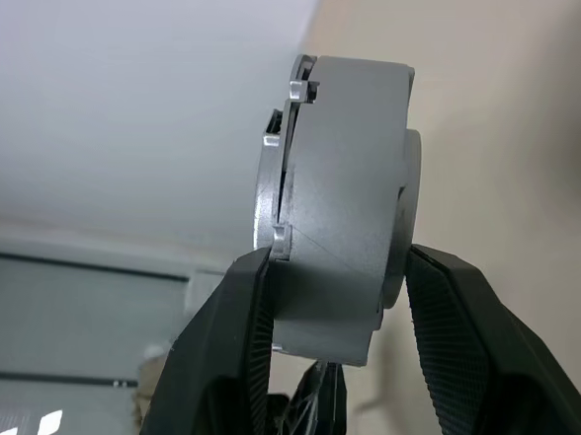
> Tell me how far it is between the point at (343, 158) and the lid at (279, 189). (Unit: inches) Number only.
0.6
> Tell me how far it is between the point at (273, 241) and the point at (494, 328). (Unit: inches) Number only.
1.9
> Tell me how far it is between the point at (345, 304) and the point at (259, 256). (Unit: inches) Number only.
0.9
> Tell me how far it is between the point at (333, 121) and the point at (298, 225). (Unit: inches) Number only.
1.0
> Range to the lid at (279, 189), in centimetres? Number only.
9.0
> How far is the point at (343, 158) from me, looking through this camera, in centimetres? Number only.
8.7
